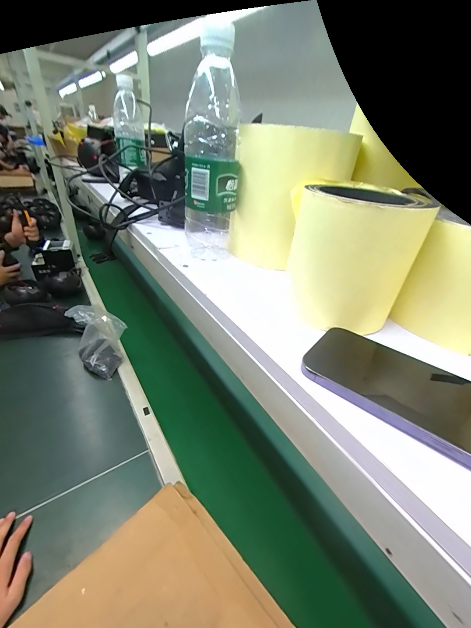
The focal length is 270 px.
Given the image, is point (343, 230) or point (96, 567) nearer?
point (343, 230)

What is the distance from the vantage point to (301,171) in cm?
29.0

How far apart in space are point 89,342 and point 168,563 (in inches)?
24.50

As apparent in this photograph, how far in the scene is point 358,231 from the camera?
0.193m

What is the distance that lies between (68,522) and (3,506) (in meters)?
0.122

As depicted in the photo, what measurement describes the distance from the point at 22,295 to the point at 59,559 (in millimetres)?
866

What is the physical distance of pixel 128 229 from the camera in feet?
1.531

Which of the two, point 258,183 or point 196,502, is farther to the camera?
point 196,502

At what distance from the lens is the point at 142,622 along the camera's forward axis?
0.407 meters

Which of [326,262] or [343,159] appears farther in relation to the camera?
[343,159]

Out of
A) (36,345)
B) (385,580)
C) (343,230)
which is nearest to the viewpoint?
(343,230)

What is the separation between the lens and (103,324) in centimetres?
79.8

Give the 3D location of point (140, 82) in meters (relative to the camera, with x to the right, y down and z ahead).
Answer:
(-0.413, -1.004, 1.154)

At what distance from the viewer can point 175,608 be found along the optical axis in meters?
0.421

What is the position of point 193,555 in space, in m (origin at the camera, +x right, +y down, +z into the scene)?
(-0.074, 0.426, 0.469)

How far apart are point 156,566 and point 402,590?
18.37 inches

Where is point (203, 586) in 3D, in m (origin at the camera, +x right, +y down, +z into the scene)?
(-0.052, 0.450, 0.439)

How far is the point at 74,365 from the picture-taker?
0.816 m

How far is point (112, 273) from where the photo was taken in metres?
1.292

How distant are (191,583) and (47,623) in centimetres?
21.0

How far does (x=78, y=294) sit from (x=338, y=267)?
4.097 ft

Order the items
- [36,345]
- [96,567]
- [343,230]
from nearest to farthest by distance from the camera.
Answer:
[343,230] → [96,567] → [36,345]

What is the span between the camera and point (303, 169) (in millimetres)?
288
